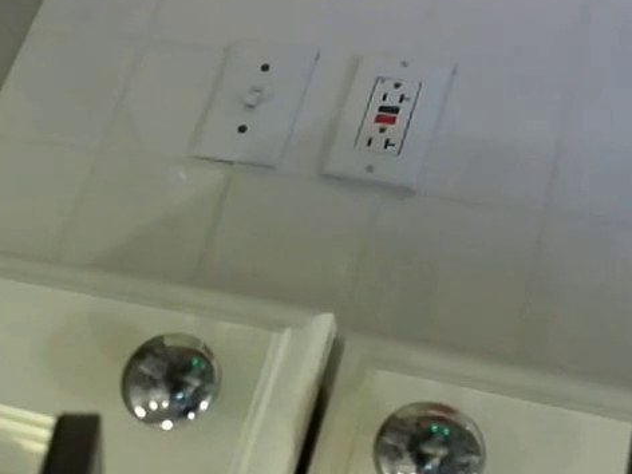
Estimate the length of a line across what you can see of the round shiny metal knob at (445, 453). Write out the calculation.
Actual span ≈ 3.2 cm
Edge pixels: (374, 453), (485, 453)
Span in the image = 485 − 374 = 111 px
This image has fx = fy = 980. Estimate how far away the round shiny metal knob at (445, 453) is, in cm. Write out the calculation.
Distance = focal length × actual span / span in the image = 980 × 3.2 / 111 = 28.3 cm
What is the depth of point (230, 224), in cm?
73.4
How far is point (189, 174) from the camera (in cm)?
76.2
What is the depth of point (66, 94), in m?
0.83
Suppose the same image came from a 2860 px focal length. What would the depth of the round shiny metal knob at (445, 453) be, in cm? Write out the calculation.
Distance = focal length × actual span / span in the image = 2860 × 3.2 / 111 = 82.5 cm
